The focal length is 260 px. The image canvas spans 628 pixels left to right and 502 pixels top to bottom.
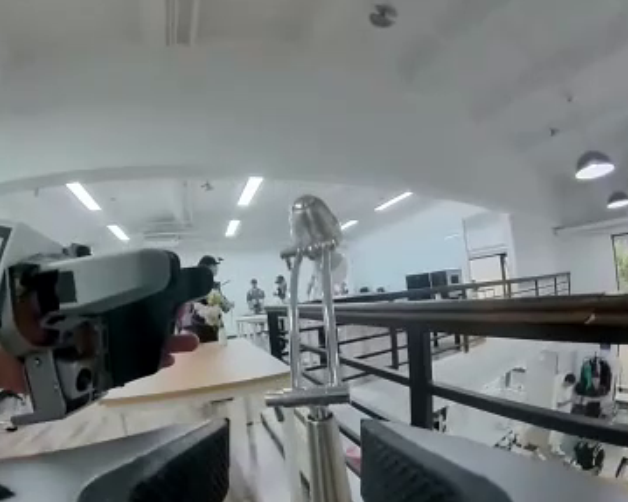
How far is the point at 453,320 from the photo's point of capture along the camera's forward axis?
0.569 m

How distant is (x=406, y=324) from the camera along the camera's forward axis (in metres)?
0.713

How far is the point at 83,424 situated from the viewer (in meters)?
1.702

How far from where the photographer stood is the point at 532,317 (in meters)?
0.406

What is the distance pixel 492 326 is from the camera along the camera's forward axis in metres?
0.483

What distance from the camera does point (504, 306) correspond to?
46.6cm

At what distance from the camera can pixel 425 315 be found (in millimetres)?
647

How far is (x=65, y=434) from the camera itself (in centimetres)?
144.1
